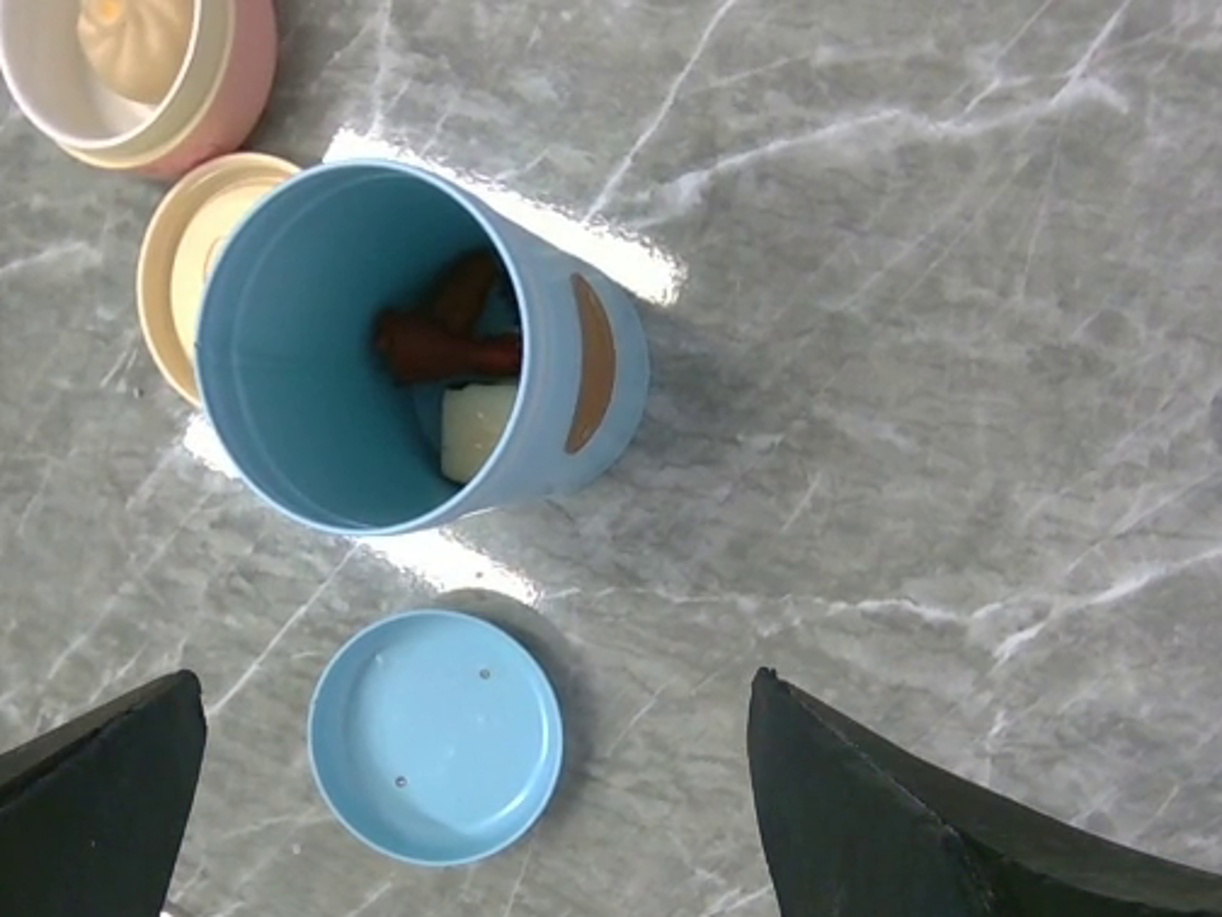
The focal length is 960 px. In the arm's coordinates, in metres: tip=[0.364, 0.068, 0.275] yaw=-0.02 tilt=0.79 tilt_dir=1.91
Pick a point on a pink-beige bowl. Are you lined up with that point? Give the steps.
Pink-beige bowl: at (212, 107)
Going straight down, the gripper lands at: (713, 532)
Gap right in the image ≈ -0.206 m
Gap up in the image ≈ 0.177 m
Image right, in the arm's axes = (cos(yaw), sin(yaw)) = (cos(-0.02), sin(-0.02)) = (1.000, -0.020)
Image up, in the arm's axes = (-sin(yaw), cos(yaw)) = (0.020, 1.000)
Move = gap right × image right + gap up × image up = -0.206 × (1.000, -0.020) + 0.177 × (0.020, 1.000) = (-0.202, 0.181) m
Target = tip + move = (0.364, 0.068) + (-0.202, 0.181) = (0.162, 0.249) m
Length of the move = √((-0.202)² + 0.181²) = 0.271 m
Lined up (within 0.02 m)? 0.271 ≥ 0.02, so no
